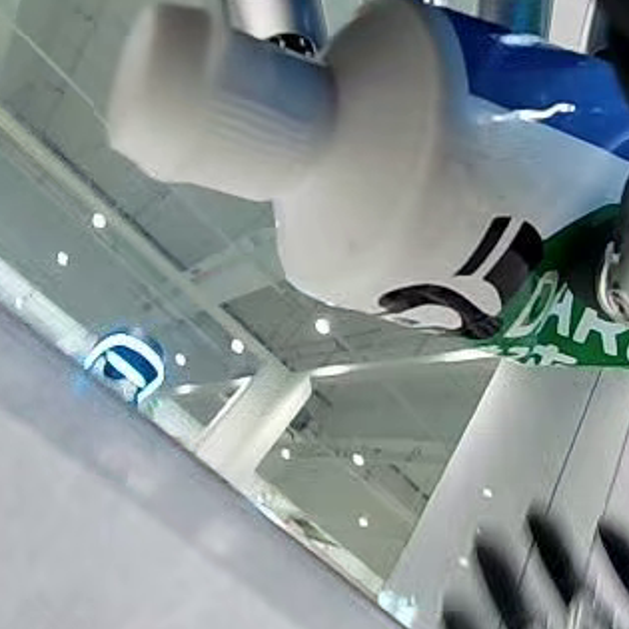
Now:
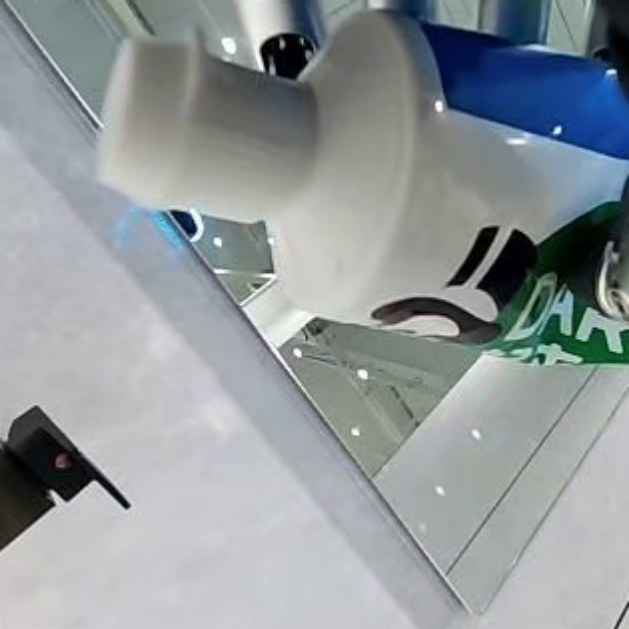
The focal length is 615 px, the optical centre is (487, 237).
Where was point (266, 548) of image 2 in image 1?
out of view
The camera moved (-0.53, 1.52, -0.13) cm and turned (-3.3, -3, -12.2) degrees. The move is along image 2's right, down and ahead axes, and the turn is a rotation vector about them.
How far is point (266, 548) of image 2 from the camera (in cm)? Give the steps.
Match in image 1: out of view, so can't triangulate
Depth ~ 45.7 cm
